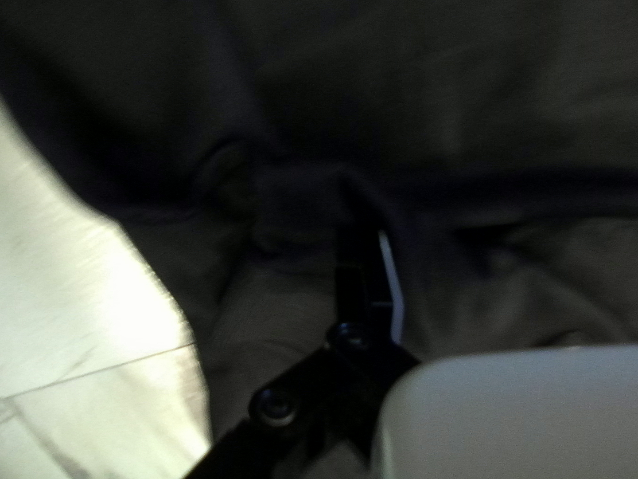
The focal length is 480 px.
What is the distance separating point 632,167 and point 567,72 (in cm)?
4.3

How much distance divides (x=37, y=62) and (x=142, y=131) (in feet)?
0.108

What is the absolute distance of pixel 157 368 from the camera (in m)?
0.194

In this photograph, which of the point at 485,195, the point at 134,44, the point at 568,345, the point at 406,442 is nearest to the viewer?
the point at 406,442

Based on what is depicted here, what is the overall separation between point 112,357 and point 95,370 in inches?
0.40

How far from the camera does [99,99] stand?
142 millimetres

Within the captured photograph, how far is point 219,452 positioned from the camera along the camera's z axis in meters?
0.086

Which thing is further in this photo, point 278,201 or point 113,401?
point 113,401

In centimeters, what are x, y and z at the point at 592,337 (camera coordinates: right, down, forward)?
(10.7, 3.8, 18.7)

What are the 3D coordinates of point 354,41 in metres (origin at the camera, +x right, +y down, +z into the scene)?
(0.010, -0.058, 0.141)

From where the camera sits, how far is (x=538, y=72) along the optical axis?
14.7 cm

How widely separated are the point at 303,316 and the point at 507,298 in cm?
7.6

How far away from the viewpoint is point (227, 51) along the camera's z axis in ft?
0.455

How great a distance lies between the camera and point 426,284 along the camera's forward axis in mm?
171

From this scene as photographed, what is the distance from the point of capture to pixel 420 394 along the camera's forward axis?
7.2 cm

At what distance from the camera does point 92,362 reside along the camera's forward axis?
0.190 metres

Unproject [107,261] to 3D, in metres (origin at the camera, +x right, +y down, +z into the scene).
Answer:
(-0.075, 0.008, 0.170)

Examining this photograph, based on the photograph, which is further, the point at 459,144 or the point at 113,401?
the point at 113,401

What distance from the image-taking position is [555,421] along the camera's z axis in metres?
0.066

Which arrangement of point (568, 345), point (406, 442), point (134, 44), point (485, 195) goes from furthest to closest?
point (568, 345) > point (485, 195) > point (134, 44) > point (406, 442)

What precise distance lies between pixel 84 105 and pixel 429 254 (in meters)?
0.119

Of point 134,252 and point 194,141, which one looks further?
point 134,252
